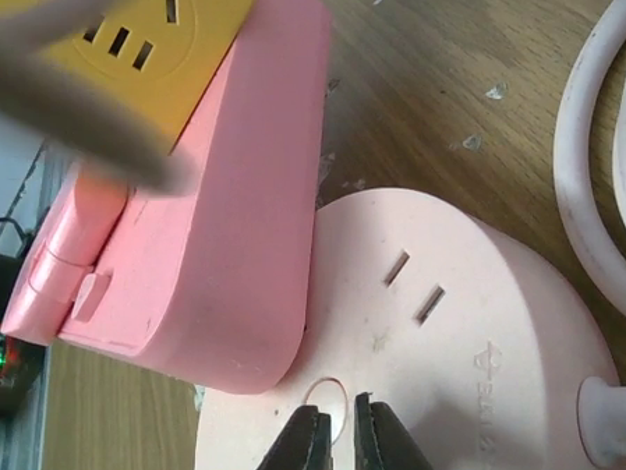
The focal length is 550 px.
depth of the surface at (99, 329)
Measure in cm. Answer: Roughly 14.1 cm from the viewpoint.
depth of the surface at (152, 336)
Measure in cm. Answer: Roughly 10.5 cm from the viewpoint.
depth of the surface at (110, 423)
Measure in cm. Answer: Roughly 26.8 cm from the viewpoint.
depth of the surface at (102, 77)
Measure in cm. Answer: Roughly 13.0 cm from the viewpoint.
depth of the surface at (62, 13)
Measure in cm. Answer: Roughly 12.2 cm from the viewpoint.
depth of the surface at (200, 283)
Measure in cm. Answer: Roughly 10.8 cm from the viewpoint.
